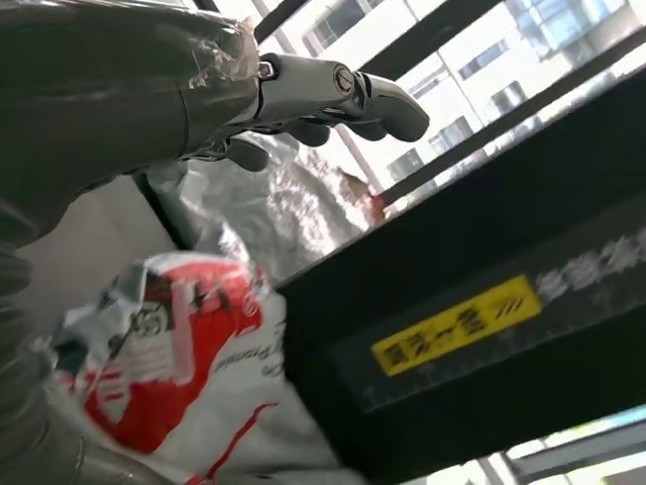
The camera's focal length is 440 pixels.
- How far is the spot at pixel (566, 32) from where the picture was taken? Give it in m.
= 2.301
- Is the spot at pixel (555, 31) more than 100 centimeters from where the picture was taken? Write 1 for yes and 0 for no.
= 1
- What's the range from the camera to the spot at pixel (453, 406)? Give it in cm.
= 25.1
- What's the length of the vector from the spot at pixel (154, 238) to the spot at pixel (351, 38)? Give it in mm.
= 2670
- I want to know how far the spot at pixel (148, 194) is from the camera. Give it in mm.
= 368
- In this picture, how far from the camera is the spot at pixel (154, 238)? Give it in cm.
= 33.2
